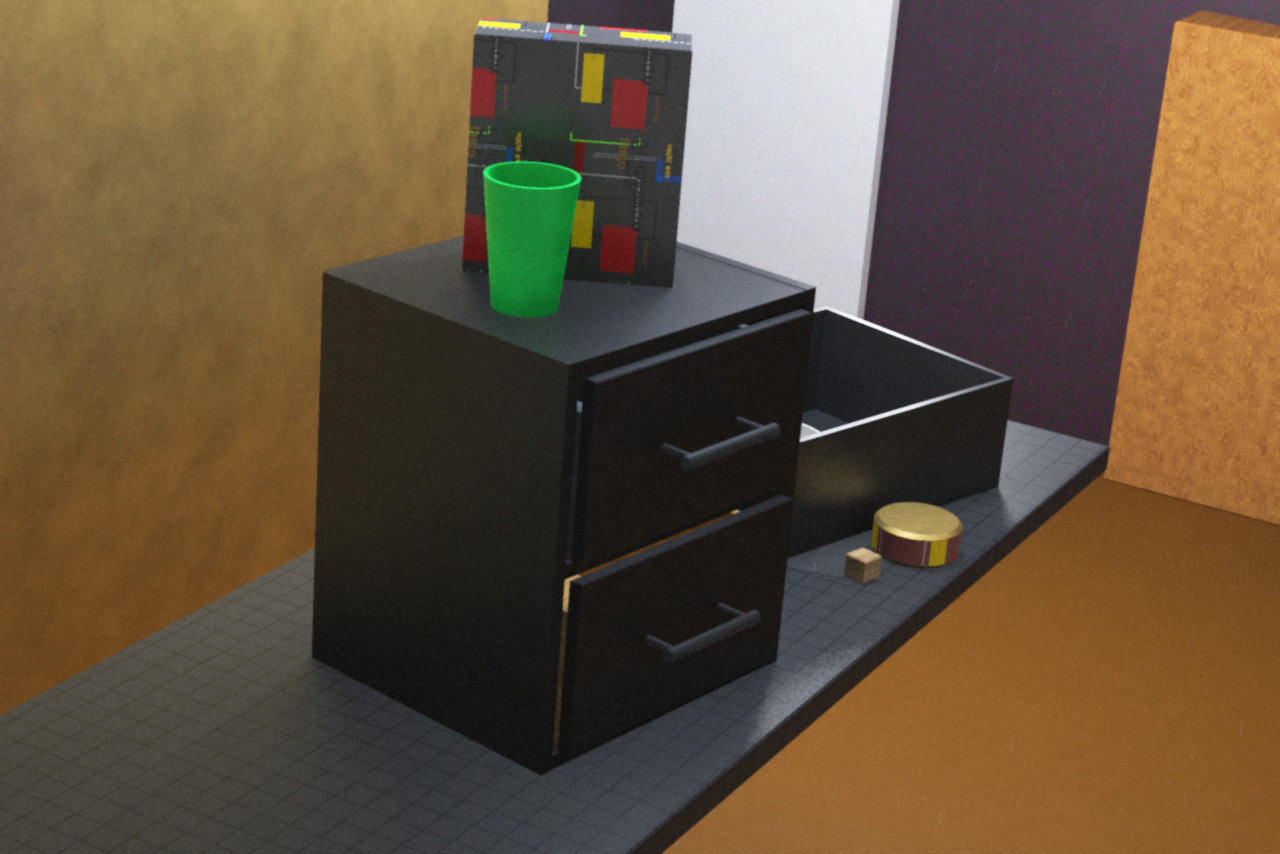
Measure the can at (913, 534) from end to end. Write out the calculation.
Real size: about 8.2 cm
Endpoints: (873, 530), (960, 540)
Apparent size = sqrt((960 - 873)^2 + (540 - 530)^2) = 88 px
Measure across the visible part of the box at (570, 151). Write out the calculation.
Real size: about 16.9 cm
Endpoints: (468, 144), (682, 160)
Apparent size = sqrt((682 - 468)^2 + (160 - 144)^2) = 215 px
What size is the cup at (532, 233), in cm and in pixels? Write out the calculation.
Real size: about 12.2 cm
Endpoints: (532, 162), (532, 316)
Apparent size = 316 - 162 = 154 px
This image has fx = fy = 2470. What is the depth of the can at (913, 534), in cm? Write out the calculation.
Depth = focal length * real size / apparent size = 2470 * 8.2 / 88 = 230.2 cm
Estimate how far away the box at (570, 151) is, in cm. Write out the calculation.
Depth = focal length * real size / apparent size = 2470 * 16.9 / 215 = 194.2 cm
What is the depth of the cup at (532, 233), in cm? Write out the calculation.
Depth = focal length * real size / apparent size = 2470 * 12.2 / 154 = 195.7 cm
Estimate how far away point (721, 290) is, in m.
1.993
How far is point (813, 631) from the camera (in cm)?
220.4
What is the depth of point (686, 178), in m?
4.894
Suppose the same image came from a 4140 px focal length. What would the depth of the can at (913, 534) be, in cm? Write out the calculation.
Depth = focal length * real size / apparent size = 4140 * 8.2 / 88 = 385.8 cm
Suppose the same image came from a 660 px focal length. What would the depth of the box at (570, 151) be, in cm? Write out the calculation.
Depth = focal length * real size / apparent size = 660 * 16.9 / 215 = 51.9 cm
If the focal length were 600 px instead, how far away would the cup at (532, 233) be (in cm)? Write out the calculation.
Depth = focal length * real size / apparent size = 600 * 12.2 / 154 = 47.5 cm
